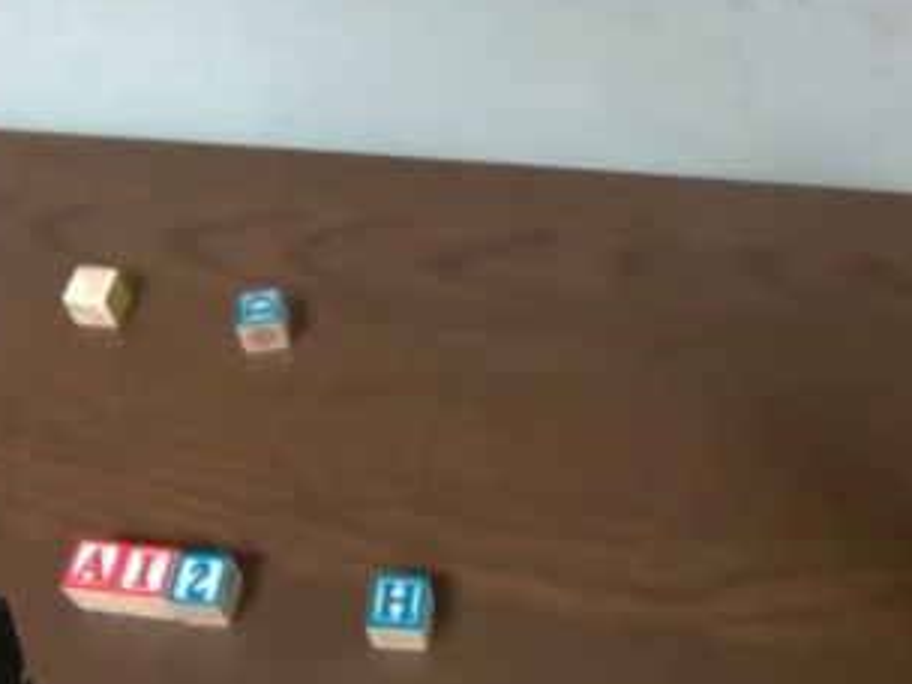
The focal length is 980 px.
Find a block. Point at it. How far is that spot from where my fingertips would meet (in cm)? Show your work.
Where the fingertips would meet: pixel (474, 665), depth ≈ 9.5 cm
Block: pixel (403, 586), depth ≈ 51.7 cm
Forward = object depth - fingertip depth = 51.7 - 9.5 = 42.2 cm
Right of the fingertips ≈ -3.9 cm
Down from the fingertips ≈ 11.3 cm
Distance = √(forward² + right² + down²) = √(42.2² + (-3.9)² + 11.3²) = 43.9 cm
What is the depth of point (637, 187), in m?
0.735
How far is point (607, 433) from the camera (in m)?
0.603
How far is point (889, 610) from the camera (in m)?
0.526
